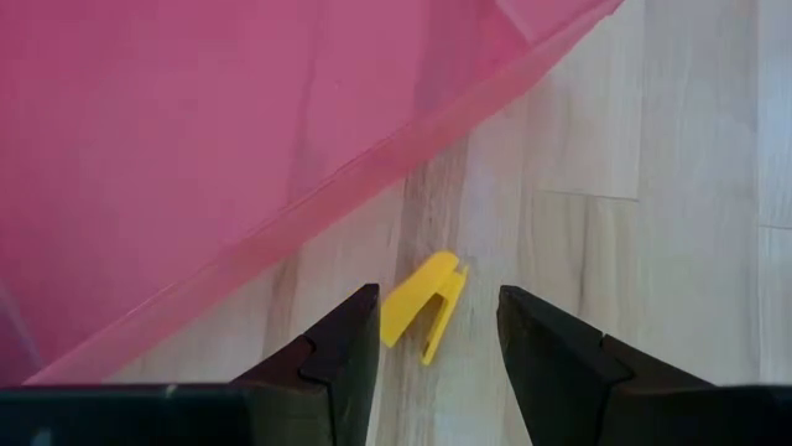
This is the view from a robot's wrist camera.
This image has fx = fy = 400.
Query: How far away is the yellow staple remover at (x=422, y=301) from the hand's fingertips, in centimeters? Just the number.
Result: 3.2
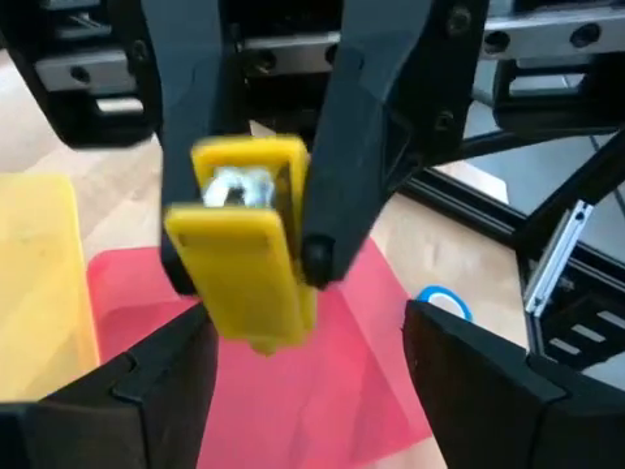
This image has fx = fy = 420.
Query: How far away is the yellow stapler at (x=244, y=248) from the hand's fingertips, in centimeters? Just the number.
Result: 5.5
